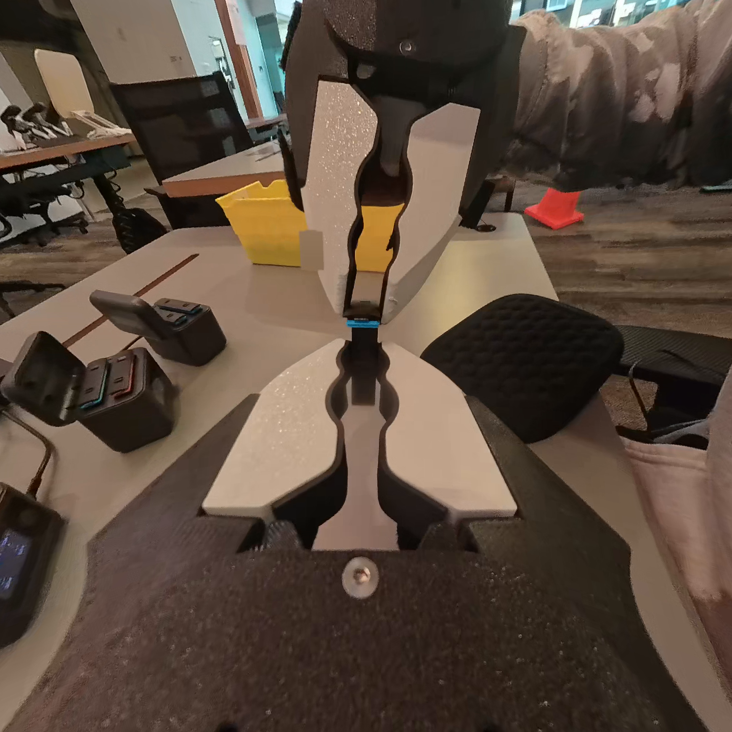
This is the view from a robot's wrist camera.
If you measured from the camera, would the slim black blue-edged battery seen at (361, 352) or pixel (500, 434) be closer? Reply in plain English.
=> Of the slim black blue-edged battery seen at (361, 352) and pixel (500, 434), the one in front from the camera's view is pixel (500, 434).
what depth is pixel (117, 178) at
Reply in plain English.
=> Relative to the camera, pixel (117, 178) sits at a depth of 446.4 cm.
Say the depth of pixel (13, 343). Reply in plain English.
=> Pixel (13, 343) appears at a camera distance of 40.8 cm.
What's the distance from my viewpoint to pixel (34, 577)? Reply in plain English.
=> Pixel (34, 577) is at a depth of 17.9 cm.
